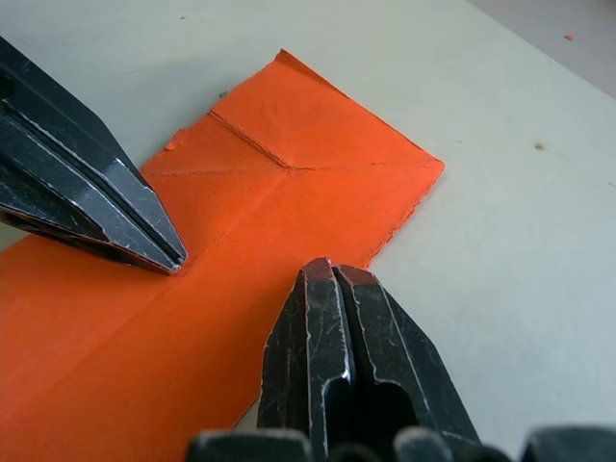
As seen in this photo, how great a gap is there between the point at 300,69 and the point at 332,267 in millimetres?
85

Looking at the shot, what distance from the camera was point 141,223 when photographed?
93 millimetres

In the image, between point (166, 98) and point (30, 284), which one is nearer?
point (30, 284)

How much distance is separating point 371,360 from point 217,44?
0.470 feet

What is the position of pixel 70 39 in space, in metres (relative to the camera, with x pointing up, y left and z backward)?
(0.074, 0.093, -0.146)

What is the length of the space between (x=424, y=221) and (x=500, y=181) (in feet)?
0.119

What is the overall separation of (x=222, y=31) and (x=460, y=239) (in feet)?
0.423

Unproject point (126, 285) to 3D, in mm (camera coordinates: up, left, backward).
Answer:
(-15, 47, -97)

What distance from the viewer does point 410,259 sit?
11.1 centimetres

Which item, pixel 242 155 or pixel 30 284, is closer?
pixel 30 284

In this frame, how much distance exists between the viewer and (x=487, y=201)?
4.93 inches

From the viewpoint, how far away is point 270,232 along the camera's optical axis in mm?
111

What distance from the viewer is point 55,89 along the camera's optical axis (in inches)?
3.43

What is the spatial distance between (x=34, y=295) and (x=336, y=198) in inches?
3.39

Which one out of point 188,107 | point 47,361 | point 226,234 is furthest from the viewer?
point 188,107

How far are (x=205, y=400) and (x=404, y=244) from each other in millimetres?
69

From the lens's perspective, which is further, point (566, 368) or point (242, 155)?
point (242, 155)

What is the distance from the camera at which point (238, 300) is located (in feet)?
0.328

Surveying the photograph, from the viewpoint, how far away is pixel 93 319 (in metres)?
0.093

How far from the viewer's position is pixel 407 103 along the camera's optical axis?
0.480 ft

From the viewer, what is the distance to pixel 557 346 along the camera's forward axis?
0.329 ft

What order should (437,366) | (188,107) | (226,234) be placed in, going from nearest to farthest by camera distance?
(437,366)
(226,234)
(188,107)

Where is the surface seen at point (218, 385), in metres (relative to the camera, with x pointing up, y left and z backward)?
(-0.037, 0.021, -0.088)
